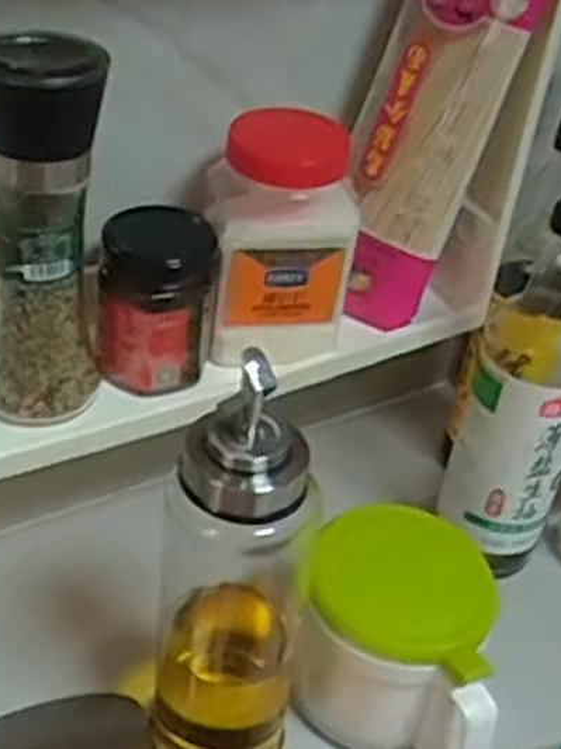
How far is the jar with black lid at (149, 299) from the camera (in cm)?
55.2
